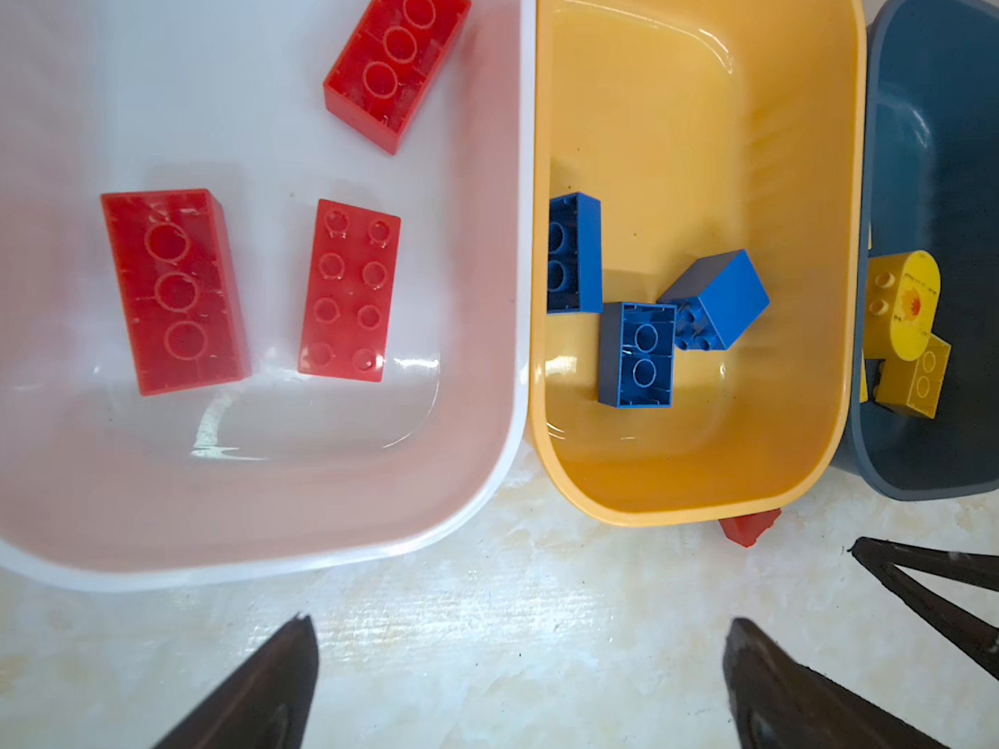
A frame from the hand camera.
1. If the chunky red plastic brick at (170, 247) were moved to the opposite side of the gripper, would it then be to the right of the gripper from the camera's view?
Yes.
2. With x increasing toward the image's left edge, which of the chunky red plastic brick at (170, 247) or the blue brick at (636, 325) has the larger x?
The chunky red plastic brick.
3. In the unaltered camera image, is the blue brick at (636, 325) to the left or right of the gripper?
Right.
